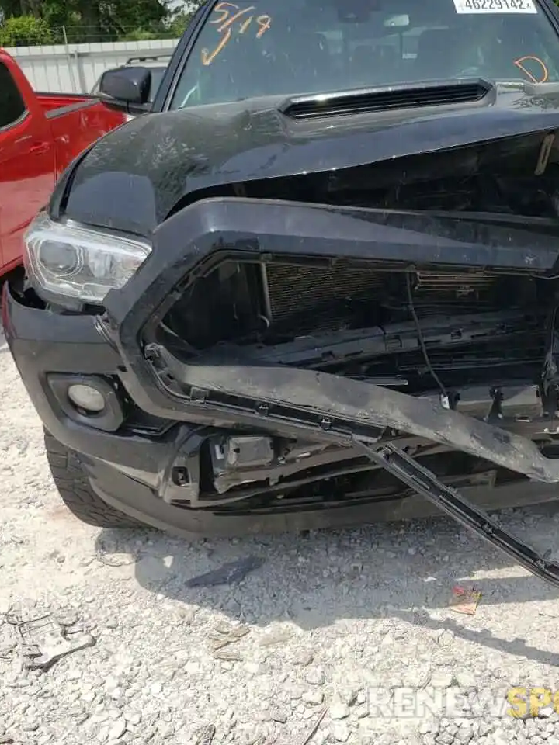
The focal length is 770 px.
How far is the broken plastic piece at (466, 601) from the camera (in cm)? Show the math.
Endpoints: (450, 600), (480, 600)
Real size ≈ 9.6 cm
Size in pixels = 480 − 450 = 30 px
Distance = focal length × real size / size in pixels = 770 × 9.6 / 30 = 246.4 cm
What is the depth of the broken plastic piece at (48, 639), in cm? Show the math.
Endpoints: (20, 656), (93, 636)
Real size ≈ 22.9 cm
Size in pixels = √((93 − 20)² + (656 − 636)²) = 76 px
Distance = focal length × real size / size in pixels = 770 × 22.9 / 76 = 232.0 cm
